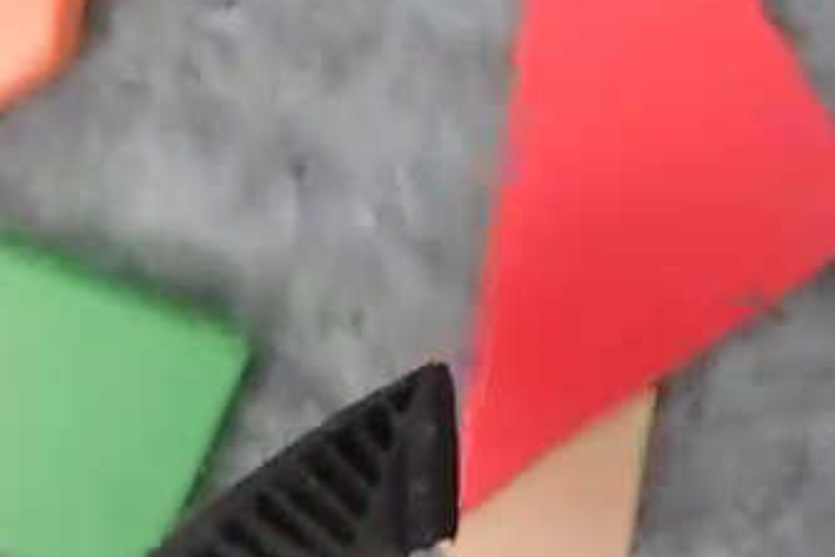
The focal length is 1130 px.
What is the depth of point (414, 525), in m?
0.111
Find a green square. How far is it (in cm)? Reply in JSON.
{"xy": [61, 402], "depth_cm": 13.6}
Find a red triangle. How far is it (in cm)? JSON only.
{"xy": [685, 186], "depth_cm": 14.4}
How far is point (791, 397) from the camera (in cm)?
15.3
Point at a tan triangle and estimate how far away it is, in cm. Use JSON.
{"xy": [540, 553], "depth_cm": 14.7}
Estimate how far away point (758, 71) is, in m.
0.144
